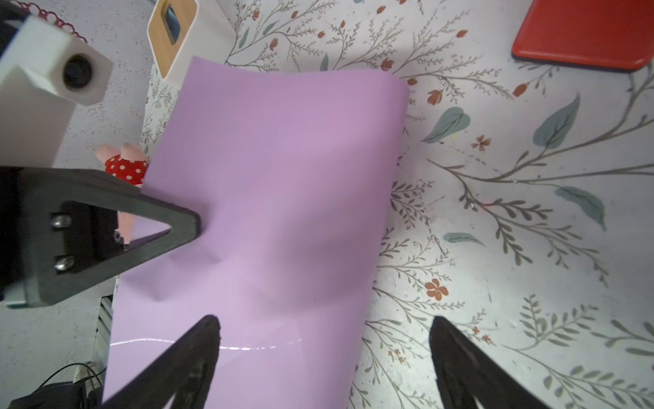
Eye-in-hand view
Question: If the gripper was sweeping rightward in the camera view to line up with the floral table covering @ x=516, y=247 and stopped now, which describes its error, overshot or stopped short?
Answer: stopped short

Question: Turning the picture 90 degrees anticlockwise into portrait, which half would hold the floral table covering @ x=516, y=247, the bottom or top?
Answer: top

